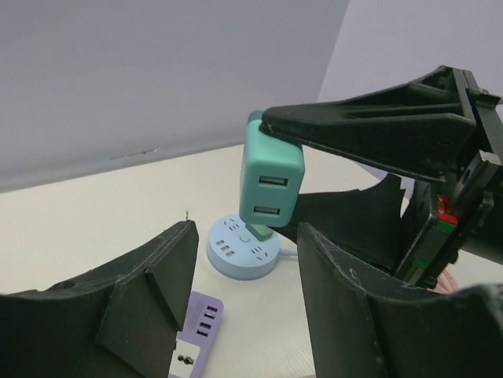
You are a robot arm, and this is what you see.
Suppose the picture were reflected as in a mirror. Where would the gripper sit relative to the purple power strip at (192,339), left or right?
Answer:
left
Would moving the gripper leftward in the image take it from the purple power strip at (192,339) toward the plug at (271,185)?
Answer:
no
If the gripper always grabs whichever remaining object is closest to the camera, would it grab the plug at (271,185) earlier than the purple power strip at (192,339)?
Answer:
yes
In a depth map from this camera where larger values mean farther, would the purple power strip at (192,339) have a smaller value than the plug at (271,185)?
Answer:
no
